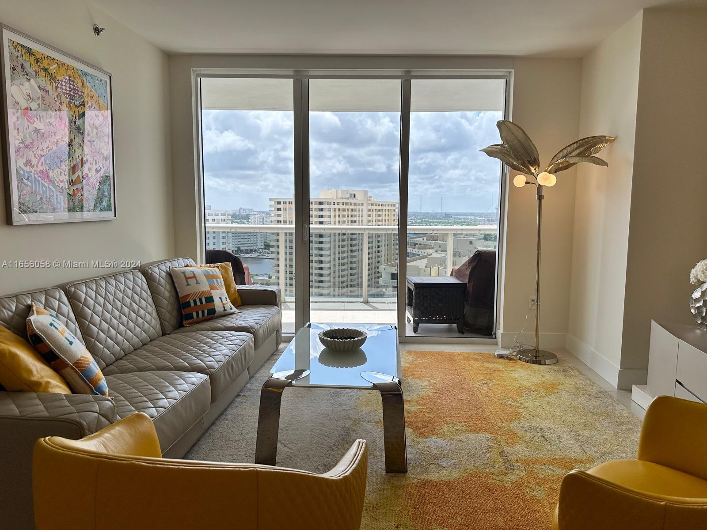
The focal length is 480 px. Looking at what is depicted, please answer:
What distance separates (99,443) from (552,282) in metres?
3.92

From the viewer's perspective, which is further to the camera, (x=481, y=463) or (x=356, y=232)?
(x=356, y=232)

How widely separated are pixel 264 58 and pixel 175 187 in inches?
54.1

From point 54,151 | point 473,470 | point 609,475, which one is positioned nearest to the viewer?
point 609,475

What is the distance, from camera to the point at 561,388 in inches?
131

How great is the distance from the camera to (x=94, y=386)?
1946 mm

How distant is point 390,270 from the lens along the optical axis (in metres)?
4.51

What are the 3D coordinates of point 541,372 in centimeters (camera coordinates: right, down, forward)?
(143, 81, 368)

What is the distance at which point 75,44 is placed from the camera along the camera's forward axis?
115 inches

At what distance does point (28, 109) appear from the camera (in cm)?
248

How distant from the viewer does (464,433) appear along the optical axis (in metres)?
2.61

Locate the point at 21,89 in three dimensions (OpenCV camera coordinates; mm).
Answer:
(-1671, -882, 2434)

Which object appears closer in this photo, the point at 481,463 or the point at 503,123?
the point at 481,463

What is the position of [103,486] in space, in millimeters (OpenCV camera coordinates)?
(-455, 404, 881)

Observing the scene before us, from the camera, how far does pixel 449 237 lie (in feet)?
14.6

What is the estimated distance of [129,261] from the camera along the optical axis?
141 inches

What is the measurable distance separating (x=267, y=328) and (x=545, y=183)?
2.36 meters

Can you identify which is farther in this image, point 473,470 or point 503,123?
point 503,123

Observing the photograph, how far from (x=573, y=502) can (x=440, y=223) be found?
3.53 m

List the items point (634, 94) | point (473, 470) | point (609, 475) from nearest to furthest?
point (609, 475), point (473, 470), point (634, 94)

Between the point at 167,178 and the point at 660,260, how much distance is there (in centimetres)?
390

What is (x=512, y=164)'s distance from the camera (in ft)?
12.7

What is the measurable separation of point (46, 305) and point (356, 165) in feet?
9.22
